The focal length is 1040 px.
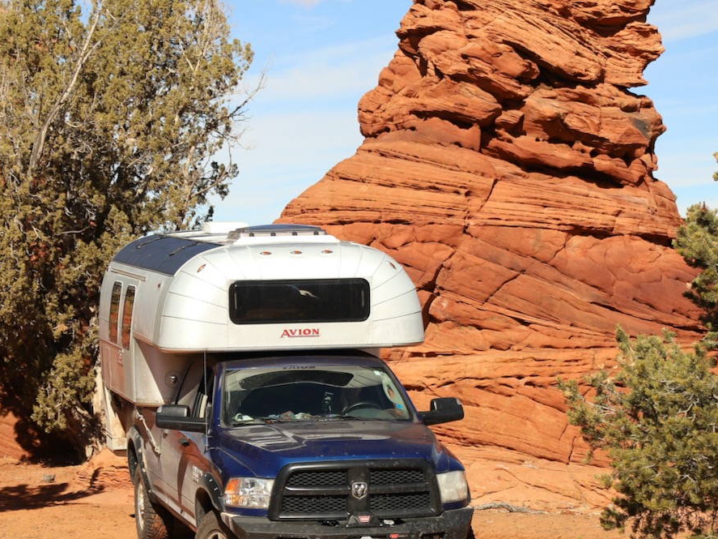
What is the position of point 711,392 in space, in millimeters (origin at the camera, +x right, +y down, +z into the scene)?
(2822, 985, 8527)

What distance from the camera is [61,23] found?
20560 millimetres

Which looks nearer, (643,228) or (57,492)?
(57,492)

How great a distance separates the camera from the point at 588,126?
21.4 m

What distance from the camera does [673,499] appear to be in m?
8.41

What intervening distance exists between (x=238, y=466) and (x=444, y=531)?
1744 mm

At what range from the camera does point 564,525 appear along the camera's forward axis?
1345 cm

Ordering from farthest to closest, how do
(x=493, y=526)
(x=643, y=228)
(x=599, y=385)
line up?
(x=643, y=228) → (x=493, y=526) → (x=599, y=385)

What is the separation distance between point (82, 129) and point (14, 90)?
1.42 meters

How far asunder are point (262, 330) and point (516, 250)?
10996 millimetres

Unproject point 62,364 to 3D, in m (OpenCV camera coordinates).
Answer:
(-5.36, 1.71, 18.69)

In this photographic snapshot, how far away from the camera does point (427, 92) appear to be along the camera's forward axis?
70.8 ft

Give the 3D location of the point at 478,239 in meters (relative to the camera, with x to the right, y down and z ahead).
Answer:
(2.31, -0.58, 20.25)

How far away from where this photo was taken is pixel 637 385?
29.5 ft

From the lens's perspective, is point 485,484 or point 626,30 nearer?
point 485,484

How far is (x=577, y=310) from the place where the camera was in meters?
19.9

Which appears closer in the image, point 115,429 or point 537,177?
point 115,429

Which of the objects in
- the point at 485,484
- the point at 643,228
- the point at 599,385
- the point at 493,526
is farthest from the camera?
the point at 643,228

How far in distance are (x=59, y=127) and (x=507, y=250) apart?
28.9 feet

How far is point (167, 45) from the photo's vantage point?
20.4m

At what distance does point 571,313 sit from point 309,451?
12.2 metres

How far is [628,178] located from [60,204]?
1138 cm

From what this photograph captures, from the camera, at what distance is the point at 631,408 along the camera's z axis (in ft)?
31.0
